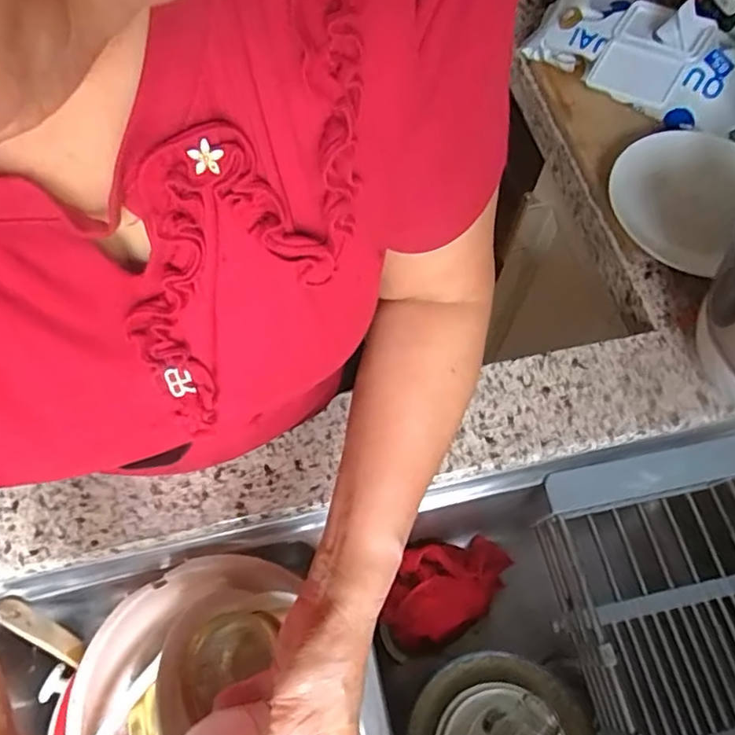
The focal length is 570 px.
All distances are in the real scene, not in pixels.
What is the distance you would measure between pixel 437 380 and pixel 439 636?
41.5 centimetres

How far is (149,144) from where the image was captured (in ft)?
0.695

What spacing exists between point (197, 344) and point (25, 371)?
0.241ft

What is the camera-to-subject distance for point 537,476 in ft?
1.878

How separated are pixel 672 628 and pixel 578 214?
18.77 inches

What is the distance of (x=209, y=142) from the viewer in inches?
8.42

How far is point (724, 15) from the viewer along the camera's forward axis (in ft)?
2.291

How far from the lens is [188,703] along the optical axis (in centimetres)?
44.9

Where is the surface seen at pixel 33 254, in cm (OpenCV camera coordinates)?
(-12.9, -4.3, 22.1)

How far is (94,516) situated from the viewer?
502 millimetres

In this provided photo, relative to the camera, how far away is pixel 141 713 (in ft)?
1.577

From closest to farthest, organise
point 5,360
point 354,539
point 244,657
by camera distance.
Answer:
point 5,360 → point 354,539 → point 244,657

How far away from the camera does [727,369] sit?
515mm

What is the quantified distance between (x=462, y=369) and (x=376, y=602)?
15.1cm

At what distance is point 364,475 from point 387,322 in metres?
0.097

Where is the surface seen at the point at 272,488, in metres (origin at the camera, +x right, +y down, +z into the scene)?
(-0.088, 0.112, 0.521)

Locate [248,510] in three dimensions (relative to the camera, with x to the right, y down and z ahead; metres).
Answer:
(-0.108, 0.130, 0.512)

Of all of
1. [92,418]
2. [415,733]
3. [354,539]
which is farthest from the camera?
[415,733]

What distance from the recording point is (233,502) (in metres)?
0.516

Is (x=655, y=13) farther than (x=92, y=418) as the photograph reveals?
Yes

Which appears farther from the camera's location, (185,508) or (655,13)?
(655,13)

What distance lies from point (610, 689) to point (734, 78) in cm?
64.5

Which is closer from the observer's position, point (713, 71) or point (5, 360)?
point (5, 360)
